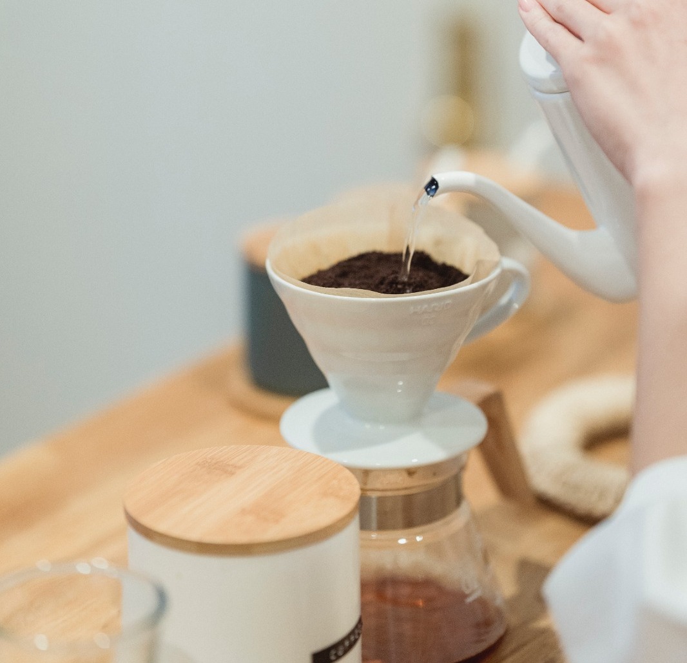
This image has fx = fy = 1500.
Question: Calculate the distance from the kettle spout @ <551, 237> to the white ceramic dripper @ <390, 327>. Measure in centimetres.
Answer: Straight line: 11.3 cm.

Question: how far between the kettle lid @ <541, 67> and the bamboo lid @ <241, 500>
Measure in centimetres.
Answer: approx 26.2 cm

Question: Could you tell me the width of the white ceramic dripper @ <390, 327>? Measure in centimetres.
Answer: It's about 11.5 cm across.

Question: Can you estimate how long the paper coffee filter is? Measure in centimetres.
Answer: around 11.5 cm

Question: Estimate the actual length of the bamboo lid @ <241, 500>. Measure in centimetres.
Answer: That's around 10.2 cm.

